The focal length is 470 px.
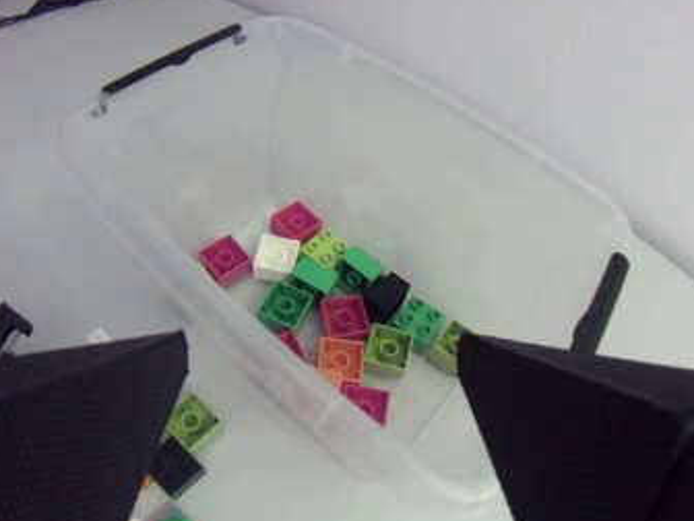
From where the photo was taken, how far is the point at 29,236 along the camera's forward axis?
37.7cm

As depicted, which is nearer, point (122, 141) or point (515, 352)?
point (515, 352)

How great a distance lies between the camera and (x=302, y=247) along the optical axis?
1.250 feet

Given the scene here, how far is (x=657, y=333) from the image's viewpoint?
1.305 ft

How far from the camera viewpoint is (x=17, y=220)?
0.385 meters

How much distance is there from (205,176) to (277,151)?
0.072 metres

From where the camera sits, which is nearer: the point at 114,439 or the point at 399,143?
the point at 114,439

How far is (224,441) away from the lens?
1.007 ft

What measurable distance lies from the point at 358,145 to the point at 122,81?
17.2 centimetres

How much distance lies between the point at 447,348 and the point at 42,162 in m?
0.452

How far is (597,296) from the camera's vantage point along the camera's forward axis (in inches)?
7.49

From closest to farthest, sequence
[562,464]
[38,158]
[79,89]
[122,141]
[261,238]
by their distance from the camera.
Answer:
[562,464], [122,141], [261,238], [38,158], [79,89]

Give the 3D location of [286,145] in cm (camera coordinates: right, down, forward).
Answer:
(-5.0, -9.4, 37.6)

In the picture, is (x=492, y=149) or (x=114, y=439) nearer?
(x=114, y=439)

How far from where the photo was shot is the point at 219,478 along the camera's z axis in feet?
0.957

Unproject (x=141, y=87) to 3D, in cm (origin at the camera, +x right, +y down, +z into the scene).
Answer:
(-12.3, -10.2, 24.8)

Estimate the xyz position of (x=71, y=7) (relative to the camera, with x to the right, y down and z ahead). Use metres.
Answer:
(-0.492, -0.444, 0.643)

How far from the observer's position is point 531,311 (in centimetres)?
29.7

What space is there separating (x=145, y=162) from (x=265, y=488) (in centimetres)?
23.3

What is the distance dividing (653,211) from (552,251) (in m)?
0.286

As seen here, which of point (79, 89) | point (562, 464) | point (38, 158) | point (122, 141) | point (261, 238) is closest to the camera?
point (562, 464)

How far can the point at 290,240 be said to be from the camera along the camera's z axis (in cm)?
37.9

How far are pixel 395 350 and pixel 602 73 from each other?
350 mm
